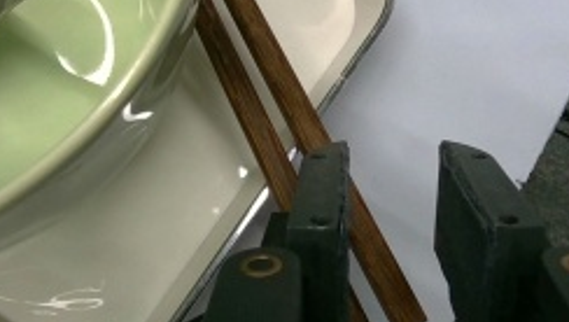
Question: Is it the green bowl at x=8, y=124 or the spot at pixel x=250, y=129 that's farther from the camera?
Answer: the green bowl at x=8, y=124

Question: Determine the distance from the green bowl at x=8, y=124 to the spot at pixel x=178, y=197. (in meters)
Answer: 0.043 meters

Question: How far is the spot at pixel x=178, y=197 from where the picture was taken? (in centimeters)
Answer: 13.5 centimeters

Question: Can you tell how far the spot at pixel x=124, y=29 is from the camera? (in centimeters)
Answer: 13.0 centimeters

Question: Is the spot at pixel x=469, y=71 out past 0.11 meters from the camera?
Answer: yes

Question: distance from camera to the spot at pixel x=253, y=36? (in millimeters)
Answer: 112 millimeters

